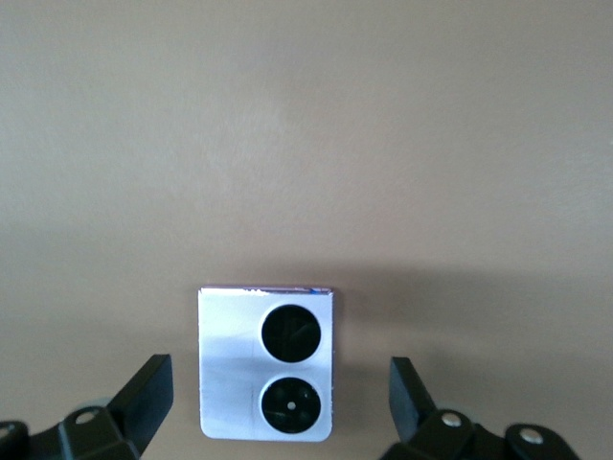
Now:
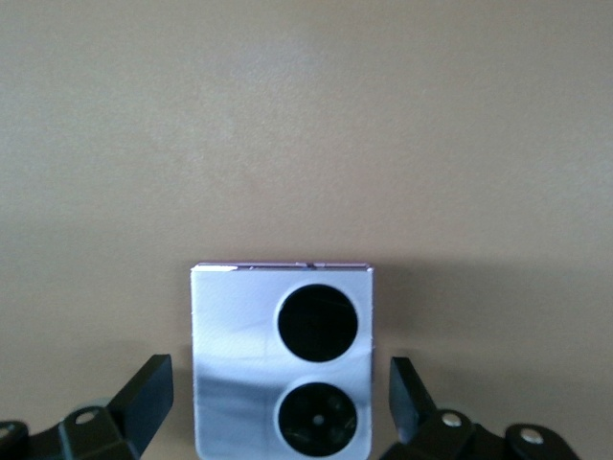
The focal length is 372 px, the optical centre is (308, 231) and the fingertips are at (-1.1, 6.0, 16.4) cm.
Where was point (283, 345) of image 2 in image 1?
[265, 349]
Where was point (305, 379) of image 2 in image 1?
[281, 374]
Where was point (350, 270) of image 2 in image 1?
[315, 294]
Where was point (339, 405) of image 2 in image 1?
[307, 395]
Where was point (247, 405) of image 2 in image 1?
[239, 394]
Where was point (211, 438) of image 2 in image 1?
[212, 418]
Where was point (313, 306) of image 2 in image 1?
[288, 320]
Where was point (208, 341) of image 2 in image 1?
[210, 345]
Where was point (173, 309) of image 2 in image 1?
[179, 309]
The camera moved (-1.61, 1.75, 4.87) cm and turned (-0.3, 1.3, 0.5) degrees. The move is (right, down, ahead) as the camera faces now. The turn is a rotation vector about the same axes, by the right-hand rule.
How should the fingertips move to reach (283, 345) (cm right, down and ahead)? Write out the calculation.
Same point in image 1: (265, 349)
Lens distortion: small
With the camera's turn undone = (265, 349) rotated by (0.3, -1.3, -0.5) degrees = (258, 348)
Parallax in x = 258 - 283 = -25 px
Pixels from centre = 258 - 308 = -50 px
Depth = (focal length * move right - pixels from centre * move ahead) / parallax = (372 * (-1.61) - (-50) * 4.87) / (-25) = (-598.92 - (-243.5)) / (-25) = -355.42 / (-25) = 14.2 cm
Right of the camera = (x - centre x) * depth / focal length = (283 - 308) * 14.2 / 372 = -1.0 cm
Down from the camera = (y - centre y) * depth / focal length = (345 - 231) * 14.2 / 372 = 4.4 cm
From the fingertips = (right, down, depth) - fingertips = (-1.0, 4.4, 14.2) - (-1.1, 6.0, 16.4) = (0.1, -1.6, -2.2) cm
Between the fingers? no
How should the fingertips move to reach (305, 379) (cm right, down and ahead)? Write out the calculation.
Same point in image 1: (281, 374)
Lens distortion: small
With the camera's turn undone = (281, 374) rotated by (0.3, -1.3, -0.5) degrees = (274, 372)
Parallax in x = 274 - 305 = -31 px
Pixels from centre = 274 - 308 = -34 px
Depth = (focal length * move right - pixels from centre * move ahead) / parallax = (372 * (-1.61) - (-34) * 4.87) / (-31) = (-598.92 - (-165.58)) / (-31) = -433.34 / (-31) = 14.0 cm
Right of the camera = (x - centre x) * depth / focal length = (305 - 308) * 14.0 / 372 = -0.1 cm
Down from the camera = (y - centre y) * depth / focal length = (379 - 231) * 14.0 / 372 = 5.6 cm
From the fingertips = (right, down, depth) - fingertips = (-0.1, 5.6, 14.0) - (-1.1, 6.0, 16.4) = (1.0, -0.4, -2.4) cm
Between the fingers? yes
